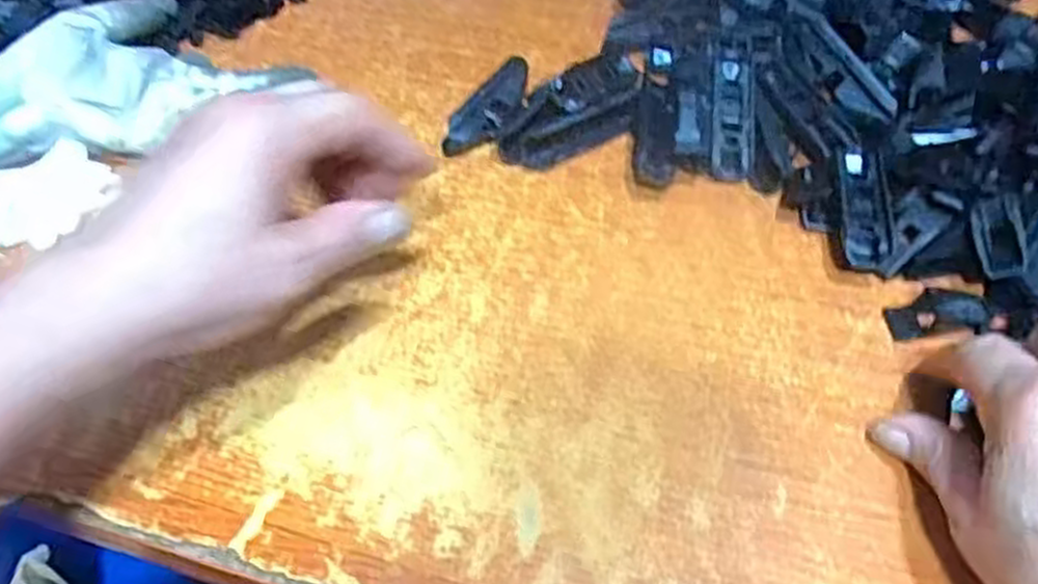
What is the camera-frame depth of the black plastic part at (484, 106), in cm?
44.5
